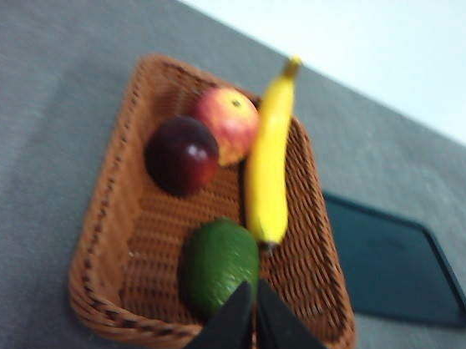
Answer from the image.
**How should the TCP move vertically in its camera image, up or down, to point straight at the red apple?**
up

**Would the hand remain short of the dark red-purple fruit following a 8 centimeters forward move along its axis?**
Yes

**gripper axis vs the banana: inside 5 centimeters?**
Yes

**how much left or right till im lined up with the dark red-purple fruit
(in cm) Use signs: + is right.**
-6.0

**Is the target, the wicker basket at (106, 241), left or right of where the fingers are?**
left

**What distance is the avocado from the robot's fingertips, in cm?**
14.4

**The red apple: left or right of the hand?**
left

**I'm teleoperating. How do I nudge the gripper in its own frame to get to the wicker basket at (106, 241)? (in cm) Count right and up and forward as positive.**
-9.1, -3.3, 10.3

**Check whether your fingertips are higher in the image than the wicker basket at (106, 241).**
No

